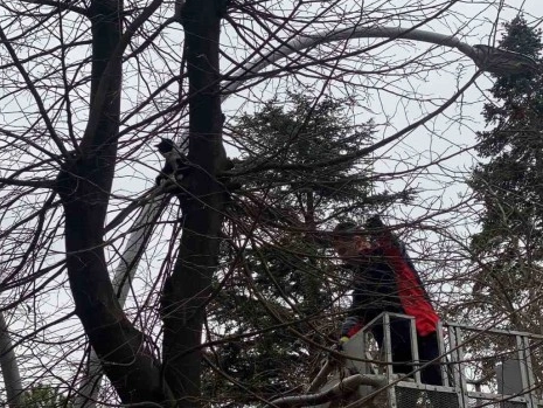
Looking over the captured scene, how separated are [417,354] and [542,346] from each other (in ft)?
8.52

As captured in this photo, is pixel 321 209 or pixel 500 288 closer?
pixel 321 209

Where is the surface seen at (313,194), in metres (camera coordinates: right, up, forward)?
(0.29, 0.06, 7.62)

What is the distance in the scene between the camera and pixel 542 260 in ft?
46.1

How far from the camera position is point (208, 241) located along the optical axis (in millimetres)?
6599

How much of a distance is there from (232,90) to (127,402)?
1.98m

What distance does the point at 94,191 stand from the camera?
20.5 ft

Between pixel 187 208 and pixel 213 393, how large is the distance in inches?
92.7

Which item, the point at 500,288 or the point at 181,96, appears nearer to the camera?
the point at 181,96

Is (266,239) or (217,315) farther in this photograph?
(217,315)

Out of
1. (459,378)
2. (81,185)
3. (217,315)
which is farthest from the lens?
(217,315)

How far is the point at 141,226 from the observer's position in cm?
685

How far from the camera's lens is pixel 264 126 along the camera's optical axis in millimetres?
7838

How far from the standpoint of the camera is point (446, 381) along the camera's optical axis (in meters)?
7.58

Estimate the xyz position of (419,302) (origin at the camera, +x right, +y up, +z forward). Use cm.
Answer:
(104, -69, 773)

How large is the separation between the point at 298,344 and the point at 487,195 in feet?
14.9

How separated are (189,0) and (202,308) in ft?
6.45

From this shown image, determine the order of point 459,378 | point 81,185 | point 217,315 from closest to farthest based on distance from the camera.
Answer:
1. point 81,185
2. point 459,378
3. point 217,315

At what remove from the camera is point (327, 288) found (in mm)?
8015

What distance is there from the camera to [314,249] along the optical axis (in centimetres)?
760

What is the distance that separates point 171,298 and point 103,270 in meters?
0.51

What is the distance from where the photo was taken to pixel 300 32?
673cm

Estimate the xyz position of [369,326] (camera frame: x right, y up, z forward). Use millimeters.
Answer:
(672, -841, 7576)
